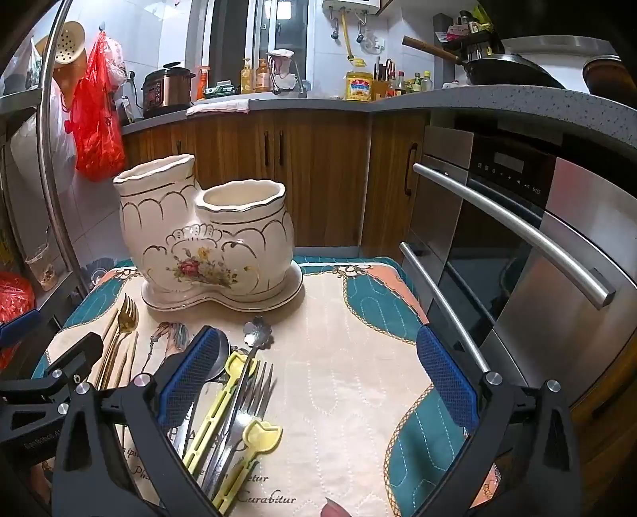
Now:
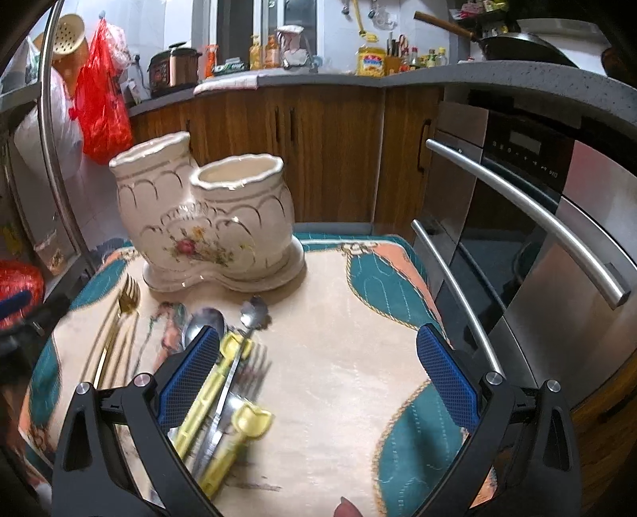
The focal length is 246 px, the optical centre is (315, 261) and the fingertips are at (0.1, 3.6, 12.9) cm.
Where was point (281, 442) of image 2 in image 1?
[291, 455]
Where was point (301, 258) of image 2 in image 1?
[300, 280]
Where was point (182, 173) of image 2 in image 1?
[187, 194]
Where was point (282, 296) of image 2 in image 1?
[283, 316]
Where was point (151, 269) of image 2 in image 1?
[151, 288]
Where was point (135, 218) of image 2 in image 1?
[138, 236]
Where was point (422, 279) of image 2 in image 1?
[414, 297]
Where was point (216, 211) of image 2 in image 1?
[222, 233]
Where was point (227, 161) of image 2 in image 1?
[229, 184]
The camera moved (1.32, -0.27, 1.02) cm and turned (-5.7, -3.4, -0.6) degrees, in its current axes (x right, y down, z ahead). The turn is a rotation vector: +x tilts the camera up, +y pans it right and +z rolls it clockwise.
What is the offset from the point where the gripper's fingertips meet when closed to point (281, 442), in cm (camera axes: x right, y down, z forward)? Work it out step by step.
Same point in image 1: (291, 455)
Lens distortion: too large to triangulate
Depth by eye ≈ 12.6 cm
Right of the camera ≈ -2.2 cm
Down from the camera ≈ 11.7 cm
From the fingertips = (right, down, depth) - fingertips = (-2.2, 11.7, 12.6) - (0.1, 3.6, 12.9) = (-2.3, 8.1, -0.3) cm
Between the fingers? no
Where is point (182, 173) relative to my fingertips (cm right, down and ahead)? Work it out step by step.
Same point in image 1: (187, 194)
Lens distortion: too large to triangulate
Depth by eye ≈ 17.5 cm
Right of the camera ≈ -11.1 cm
Down from the camera ≈ -7.4 cm
From the fingertips = (right, down, depth) - fingertips = (-11.1, -7.4, 17.5) - (0.1, 3.6, 12.9) = (-11.2, -11.0, 4.6) cm
Between the fingers? no
